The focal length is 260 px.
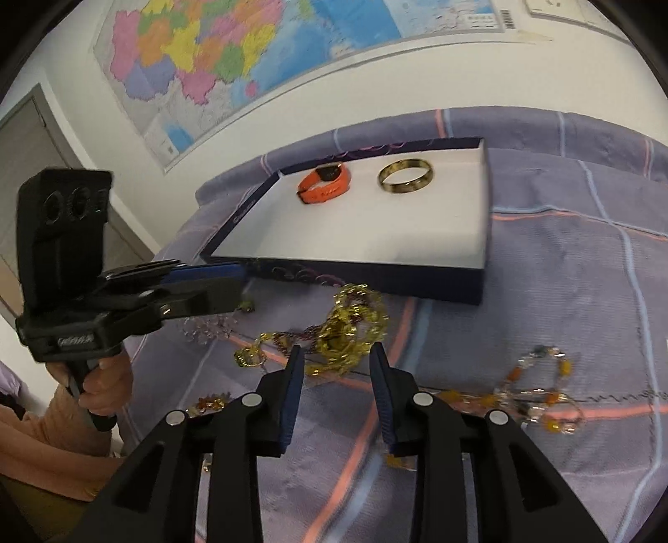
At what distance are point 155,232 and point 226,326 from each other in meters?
1.296

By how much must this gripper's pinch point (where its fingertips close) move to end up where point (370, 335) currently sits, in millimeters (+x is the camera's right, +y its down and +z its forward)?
(21, -8, 25)

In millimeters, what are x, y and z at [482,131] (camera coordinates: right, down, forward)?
(188, -202, 242)

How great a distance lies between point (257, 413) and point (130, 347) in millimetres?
368

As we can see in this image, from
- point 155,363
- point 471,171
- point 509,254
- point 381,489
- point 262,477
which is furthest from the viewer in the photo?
point 155,363

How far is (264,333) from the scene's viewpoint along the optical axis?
0.197m

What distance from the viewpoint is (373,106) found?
1.001ft

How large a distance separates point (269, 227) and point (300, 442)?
25.2cm

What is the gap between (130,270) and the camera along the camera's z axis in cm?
13.9

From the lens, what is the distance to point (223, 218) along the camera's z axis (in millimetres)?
410

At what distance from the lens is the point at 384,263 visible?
0.477 feet

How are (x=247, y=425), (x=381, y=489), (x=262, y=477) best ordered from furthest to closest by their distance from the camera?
(x=262, y=477)
(x=381, y=489)
(x=247, y=425)

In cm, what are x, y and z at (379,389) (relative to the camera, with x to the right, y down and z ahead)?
(1.7, 3.9, 9.3)

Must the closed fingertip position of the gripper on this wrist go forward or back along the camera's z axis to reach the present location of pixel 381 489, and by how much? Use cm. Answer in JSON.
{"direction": "back", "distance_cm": 3.4}

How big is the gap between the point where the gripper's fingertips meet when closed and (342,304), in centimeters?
4.8

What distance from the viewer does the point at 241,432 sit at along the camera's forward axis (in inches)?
2.42

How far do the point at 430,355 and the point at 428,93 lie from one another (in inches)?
13.14

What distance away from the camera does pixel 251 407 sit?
0.073 m

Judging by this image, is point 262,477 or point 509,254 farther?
point 509,254

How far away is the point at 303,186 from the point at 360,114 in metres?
0.155

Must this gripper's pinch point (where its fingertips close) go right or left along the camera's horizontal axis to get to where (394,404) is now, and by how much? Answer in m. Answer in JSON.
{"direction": "right", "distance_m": 0.019}

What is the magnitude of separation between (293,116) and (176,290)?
1.291 ft

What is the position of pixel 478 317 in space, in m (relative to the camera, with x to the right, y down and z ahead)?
(0.083, 0.016, 0.131)

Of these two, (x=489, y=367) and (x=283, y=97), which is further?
(x=283, y=97)

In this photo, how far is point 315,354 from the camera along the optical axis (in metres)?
0.164

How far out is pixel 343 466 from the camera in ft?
0.362

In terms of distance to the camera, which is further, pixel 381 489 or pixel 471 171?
pixel 471 171
